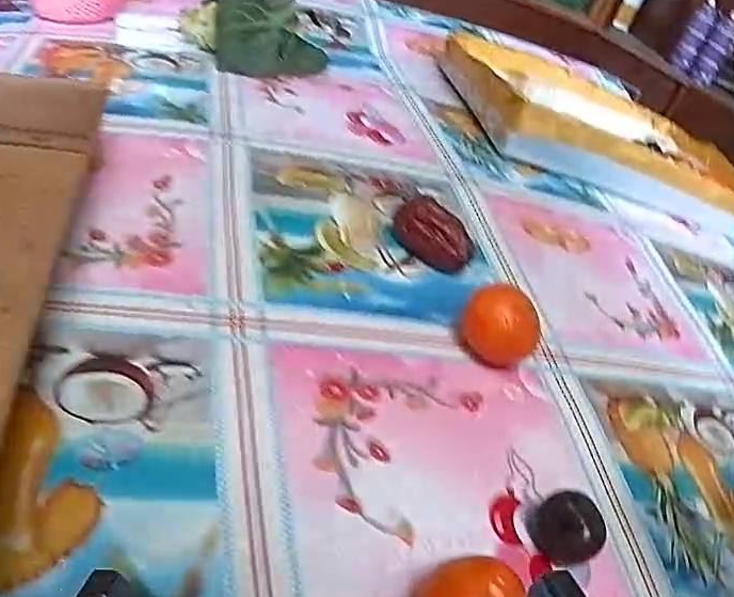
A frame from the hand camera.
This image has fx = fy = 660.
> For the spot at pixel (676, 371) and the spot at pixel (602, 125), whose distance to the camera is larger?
The spot at pixel (602, 125)
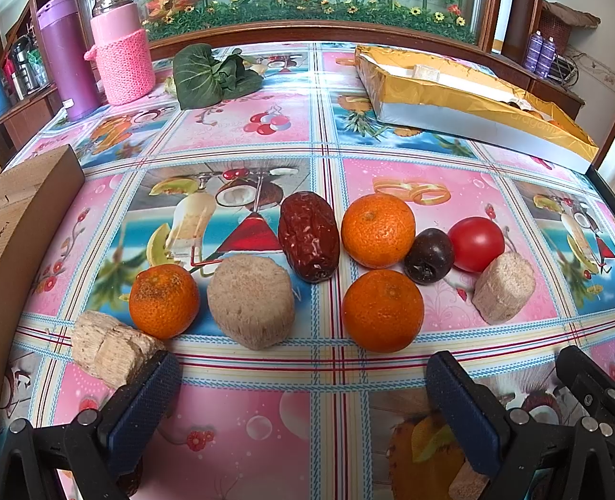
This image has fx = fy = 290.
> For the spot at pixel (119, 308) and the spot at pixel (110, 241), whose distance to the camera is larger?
The spot at pixel (110, 241)
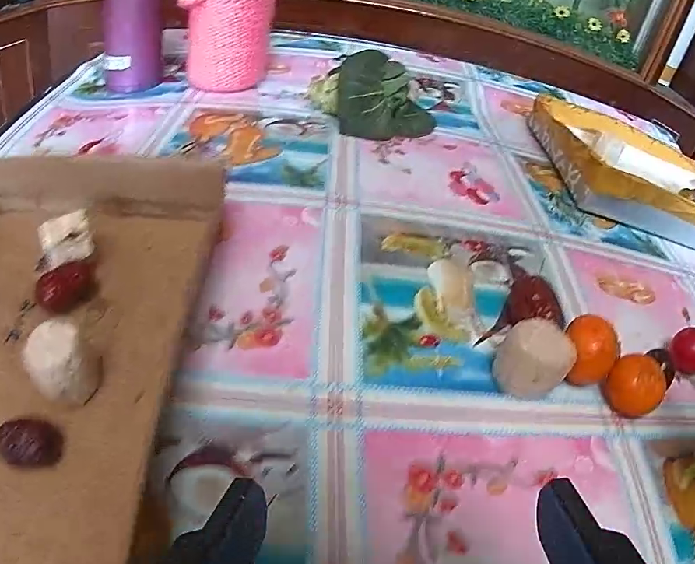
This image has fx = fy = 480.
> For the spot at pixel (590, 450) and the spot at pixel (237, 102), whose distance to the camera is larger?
The spot at pixel (237, 102)
